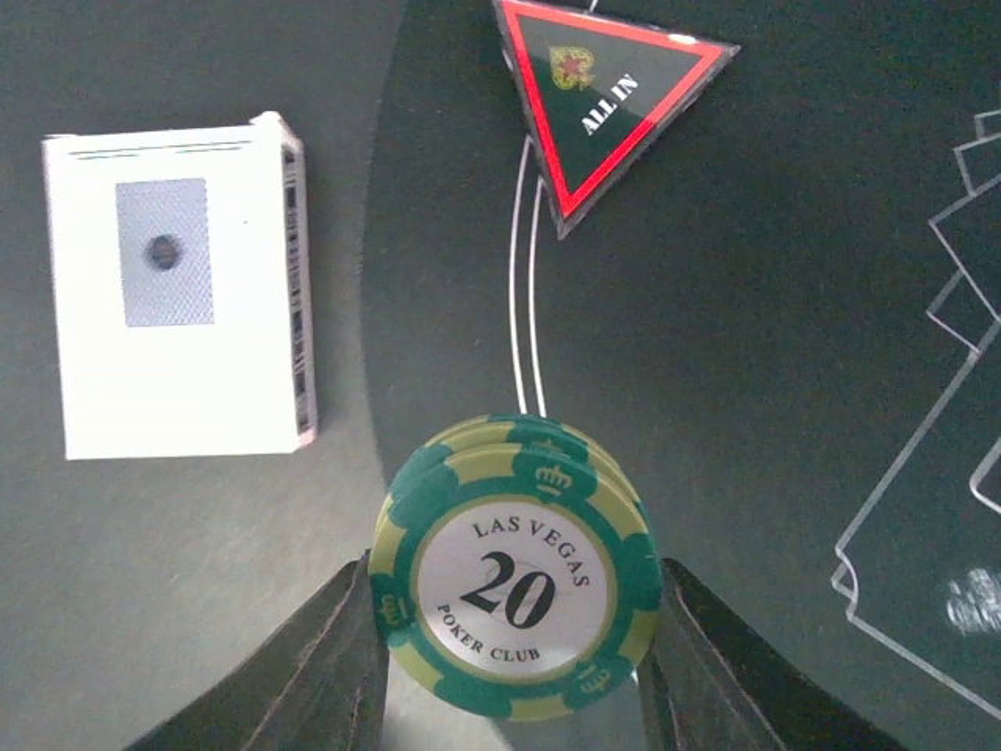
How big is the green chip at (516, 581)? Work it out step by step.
True span ≈ 3.7 cm
Edge pixels: (376, 603), (657, 560)
Span in pixels = √((657 − 376)² + (603 − 560)²) = 284 px
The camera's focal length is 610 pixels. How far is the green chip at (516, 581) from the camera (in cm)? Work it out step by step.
Distance from the camera = focal length × true span / span in pixels = 610 × 3.7 / 284 = 7.9 cm
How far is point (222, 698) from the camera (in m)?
0.054
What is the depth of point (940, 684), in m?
0.178
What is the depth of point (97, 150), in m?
0.165
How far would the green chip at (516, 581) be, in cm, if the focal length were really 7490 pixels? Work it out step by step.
Distance from the camera = focal length × true span / span in pixels = 7490 × 3.7 / 284 = 97.6 cm
